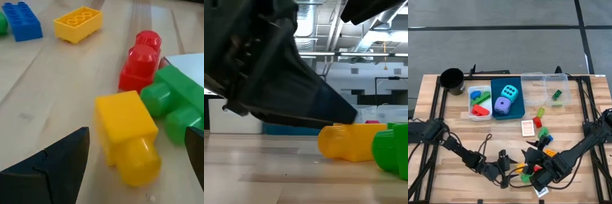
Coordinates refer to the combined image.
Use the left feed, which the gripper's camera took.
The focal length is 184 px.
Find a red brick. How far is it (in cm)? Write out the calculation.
Pixel: (139, 59)
Edge pixels: (127, 57), (157, 67)
Span in pixels = sqrt((157 - 127)^2 + (67 - 57)^2) = 32 px
Real span: about 2.8 cm
Depth = focal length * real span / span in pixels = 184 * 2.8 / 32 = 16.1 cm
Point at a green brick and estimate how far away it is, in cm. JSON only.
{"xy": [185, 105], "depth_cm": 13.9}
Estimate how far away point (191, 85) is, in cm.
14.6
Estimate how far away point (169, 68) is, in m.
0.159
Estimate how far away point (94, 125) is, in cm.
14.8
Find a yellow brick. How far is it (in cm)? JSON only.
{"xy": [125, 136], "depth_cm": 10.8}
